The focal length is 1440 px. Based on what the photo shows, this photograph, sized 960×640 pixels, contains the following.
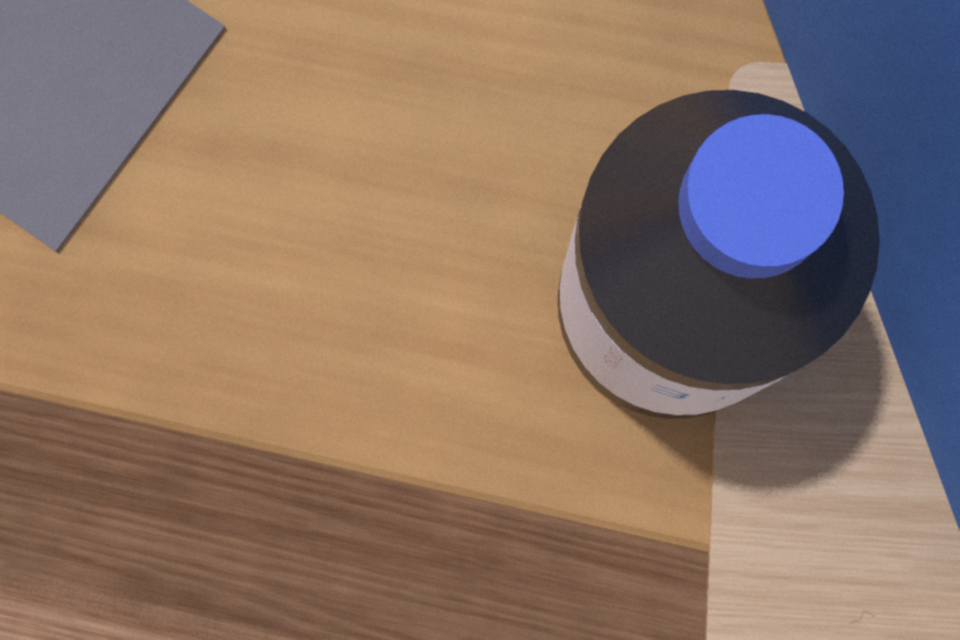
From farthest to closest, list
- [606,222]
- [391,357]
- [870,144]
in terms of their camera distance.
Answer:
[391,357], [870,144], [606,222]

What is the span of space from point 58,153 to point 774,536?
233mm

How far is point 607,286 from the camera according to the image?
12.28 inches

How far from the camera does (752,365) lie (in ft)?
1.013

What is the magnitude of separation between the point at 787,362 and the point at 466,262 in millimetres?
129

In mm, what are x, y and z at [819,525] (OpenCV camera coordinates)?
(95, 57, 402)

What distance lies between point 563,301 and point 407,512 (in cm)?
92.4

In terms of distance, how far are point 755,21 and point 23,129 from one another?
0.714 feet

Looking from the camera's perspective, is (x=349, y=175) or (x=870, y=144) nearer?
(x=870, y=144)

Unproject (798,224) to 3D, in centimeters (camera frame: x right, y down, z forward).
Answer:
(6.1, -1.8, 27.6)

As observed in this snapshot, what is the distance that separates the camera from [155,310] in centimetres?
41.4

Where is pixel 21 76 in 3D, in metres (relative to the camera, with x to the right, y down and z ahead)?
(-0.135, -0.071, 0.422)

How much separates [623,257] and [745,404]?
0.116m

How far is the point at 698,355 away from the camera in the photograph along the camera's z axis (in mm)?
308

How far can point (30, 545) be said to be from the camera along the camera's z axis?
128.2cm

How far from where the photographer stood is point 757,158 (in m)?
0.278

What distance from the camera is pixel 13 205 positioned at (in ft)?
1.365

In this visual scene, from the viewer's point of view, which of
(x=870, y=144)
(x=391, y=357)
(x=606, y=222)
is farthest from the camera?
(x=391, y=357)

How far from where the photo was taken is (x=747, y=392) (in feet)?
1.120

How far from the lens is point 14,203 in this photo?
416mm

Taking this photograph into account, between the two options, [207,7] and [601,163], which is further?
[207,7]

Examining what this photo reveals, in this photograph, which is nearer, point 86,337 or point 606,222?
point 606,222

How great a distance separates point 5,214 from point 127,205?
0.035m
